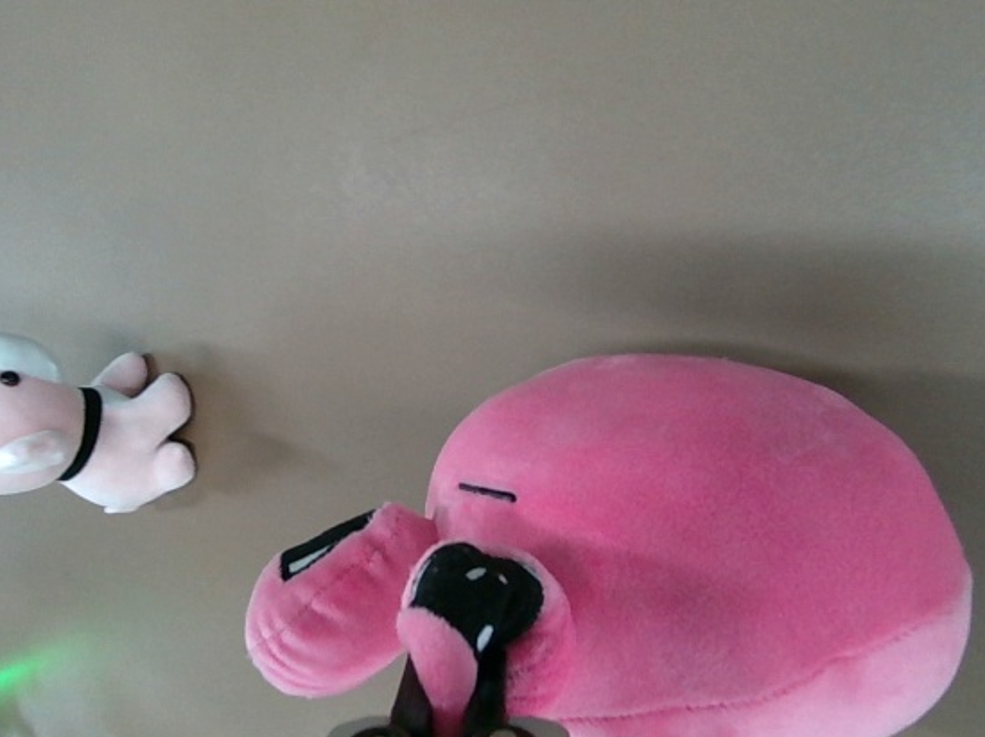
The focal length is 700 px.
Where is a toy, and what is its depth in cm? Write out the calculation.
Position in the image: (711, 563)
Endpoints: (248, 636), (953, 533)
Size in the image = √((953 − 248)² + (636 − 533)²) = 712 px
Physical size ≈ 20.7 cm
Depth = focal length × physical size / size in the image = 700 × 20.7 / 712 = 20.4 cm
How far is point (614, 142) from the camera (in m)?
0.325
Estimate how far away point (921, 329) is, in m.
0.276
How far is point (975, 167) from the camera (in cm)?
25.5
